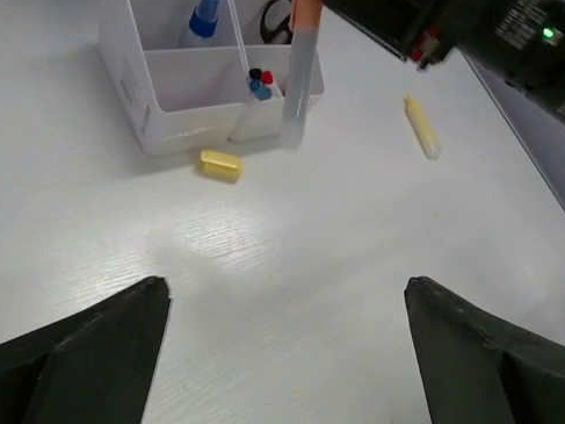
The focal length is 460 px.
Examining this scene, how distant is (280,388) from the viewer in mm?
390

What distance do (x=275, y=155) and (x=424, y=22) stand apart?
28.5 centimetres

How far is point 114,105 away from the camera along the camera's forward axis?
1.462ft

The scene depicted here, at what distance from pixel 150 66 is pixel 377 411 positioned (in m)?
0.37

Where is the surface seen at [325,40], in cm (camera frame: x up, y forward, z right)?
(23.7, 63.7, 6.0)

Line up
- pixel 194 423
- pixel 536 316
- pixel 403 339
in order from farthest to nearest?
pixel 536 316
pixel 403 339
pixel 194 423

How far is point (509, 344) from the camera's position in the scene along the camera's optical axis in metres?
0.08

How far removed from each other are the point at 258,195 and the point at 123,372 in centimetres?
36.3

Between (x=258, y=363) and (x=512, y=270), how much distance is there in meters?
0.40

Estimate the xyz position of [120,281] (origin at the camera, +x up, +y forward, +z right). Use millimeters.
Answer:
(-57, 374, -132)

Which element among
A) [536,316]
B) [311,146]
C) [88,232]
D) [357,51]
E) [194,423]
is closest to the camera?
[194,423]

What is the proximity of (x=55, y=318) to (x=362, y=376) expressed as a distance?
275 millimetres

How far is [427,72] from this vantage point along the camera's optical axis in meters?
0.72

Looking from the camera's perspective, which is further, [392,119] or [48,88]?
[392,119]

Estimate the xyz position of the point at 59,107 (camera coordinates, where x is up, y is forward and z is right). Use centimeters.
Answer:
(9.3, 42.0, -20.0)

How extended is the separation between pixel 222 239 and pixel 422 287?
1.035ft

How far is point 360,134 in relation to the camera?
1.909 feet

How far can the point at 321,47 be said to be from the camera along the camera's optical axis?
62.6 centimetres

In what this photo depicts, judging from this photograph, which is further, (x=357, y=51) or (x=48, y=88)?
(x=357, y=51)

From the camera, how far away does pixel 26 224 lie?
1.191 ft

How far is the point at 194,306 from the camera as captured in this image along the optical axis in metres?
0.39

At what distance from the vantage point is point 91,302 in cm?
35.8
